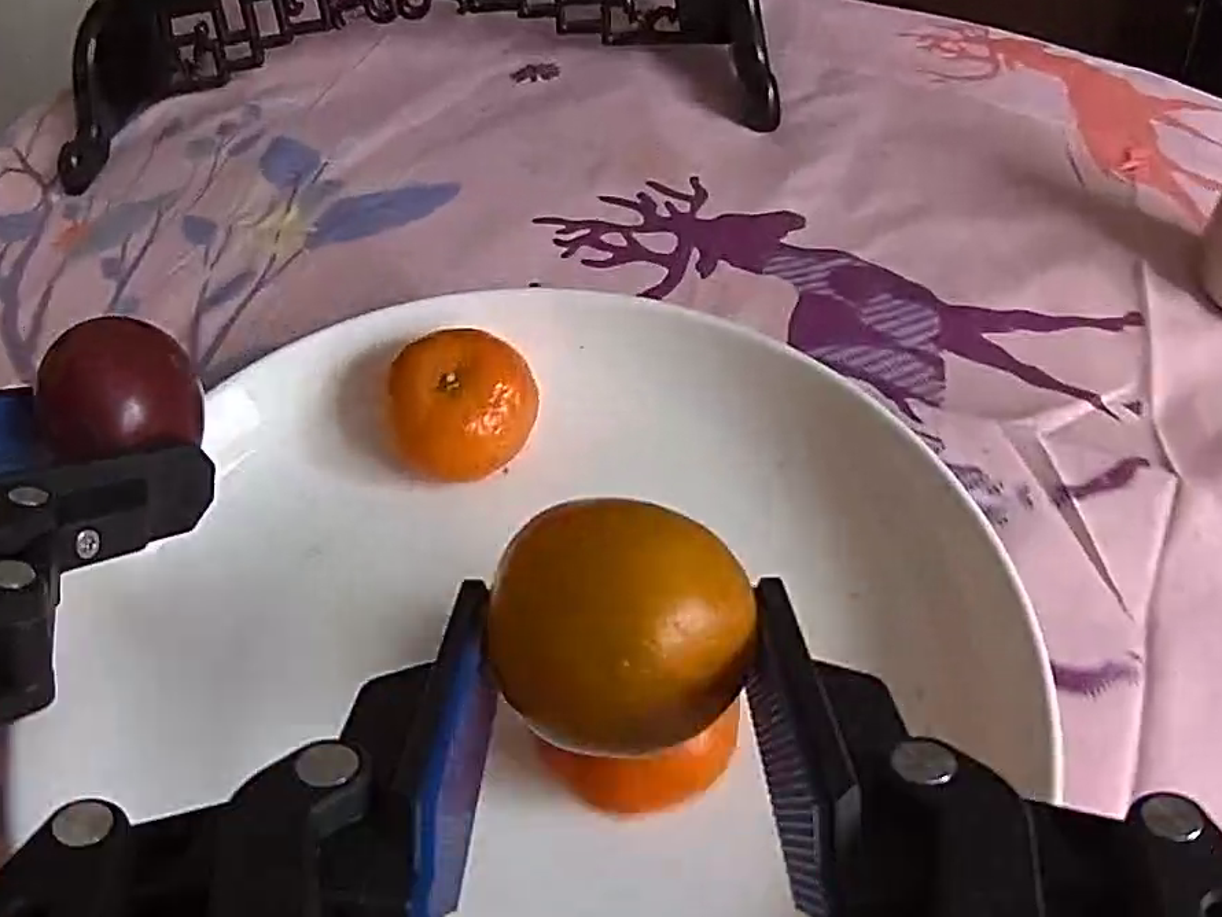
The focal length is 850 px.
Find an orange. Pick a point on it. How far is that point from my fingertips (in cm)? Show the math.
Where the fingertips would meet: pixel (635, 623), depth ~ 12.9 cm
Orange: pixel (460, 390), depth ~ 22.2 cm
Forward = object depth - fingertip depth = 22.2 - 12.9 = 9.3 cm
Right of the fingertips ~ -4.6 cm
Down from the fingertips ~ -3.7 cm
Distance = sqrt(forward**2 + right**2 + down**2) = sqrt(9.3**2 + (-4.6)**2 + (-3.7)**2) = 11.0 cm
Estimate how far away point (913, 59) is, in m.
0.445
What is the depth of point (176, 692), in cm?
19.4
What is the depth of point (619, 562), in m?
0.104
